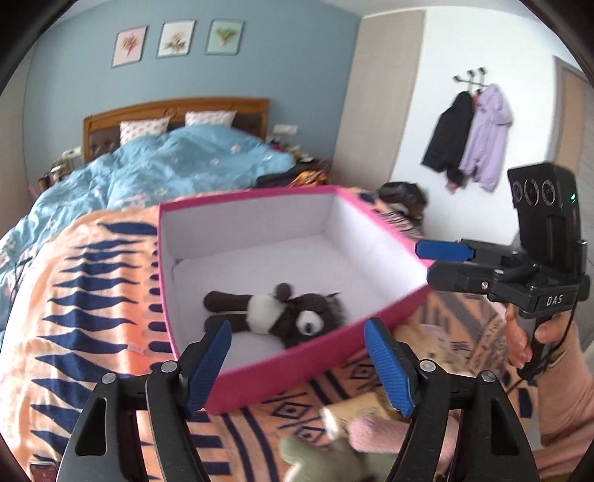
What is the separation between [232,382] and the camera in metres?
0.133

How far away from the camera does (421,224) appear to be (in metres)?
1.560

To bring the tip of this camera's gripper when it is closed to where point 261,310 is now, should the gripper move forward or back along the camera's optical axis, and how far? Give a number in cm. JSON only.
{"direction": "forward", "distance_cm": 11.2}

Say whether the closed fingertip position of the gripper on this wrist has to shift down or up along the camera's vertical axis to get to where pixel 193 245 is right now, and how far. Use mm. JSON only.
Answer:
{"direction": "up", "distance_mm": 60}

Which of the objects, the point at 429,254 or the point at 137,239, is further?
the point at 137,239

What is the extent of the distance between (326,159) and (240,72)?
4.449ft

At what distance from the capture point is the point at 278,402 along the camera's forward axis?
0.202 m

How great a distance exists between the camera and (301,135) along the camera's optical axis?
6.920 feet

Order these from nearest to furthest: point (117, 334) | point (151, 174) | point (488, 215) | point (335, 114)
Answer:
point (117, 334)
point (151, 174)
point (488, 215)
point (335, 114)

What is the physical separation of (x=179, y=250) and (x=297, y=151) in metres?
2.103

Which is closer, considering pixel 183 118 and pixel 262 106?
pixel 183 118

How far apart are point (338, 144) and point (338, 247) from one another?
227.5 cm

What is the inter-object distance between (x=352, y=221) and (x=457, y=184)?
1331 millimetres

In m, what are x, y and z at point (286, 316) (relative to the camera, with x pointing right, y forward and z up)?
(-0.013, 0.240, -0.059)

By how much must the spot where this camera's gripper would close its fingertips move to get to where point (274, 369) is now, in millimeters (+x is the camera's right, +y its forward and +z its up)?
(-17, 19, -42)

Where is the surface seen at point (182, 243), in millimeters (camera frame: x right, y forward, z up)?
(-172, 308, 27)

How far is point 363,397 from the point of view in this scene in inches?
7.67

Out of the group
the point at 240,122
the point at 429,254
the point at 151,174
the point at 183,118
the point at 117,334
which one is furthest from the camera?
the point at 240,122

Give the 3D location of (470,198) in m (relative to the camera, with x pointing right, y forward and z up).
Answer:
(1.134, 1.161, 0.419)

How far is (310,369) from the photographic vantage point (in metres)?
0.196

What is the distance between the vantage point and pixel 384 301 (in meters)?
0.333

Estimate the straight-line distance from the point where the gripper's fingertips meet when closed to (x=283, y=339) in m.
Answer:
0.128

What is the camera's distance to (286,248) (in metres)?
0.392

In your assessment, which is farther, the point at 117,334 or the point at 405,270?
the point at 405,270

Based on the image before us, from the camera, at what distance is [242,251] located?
36.8cm

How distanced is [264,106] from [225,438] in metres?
2.243

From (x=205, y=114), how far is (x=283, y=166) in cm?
100.0
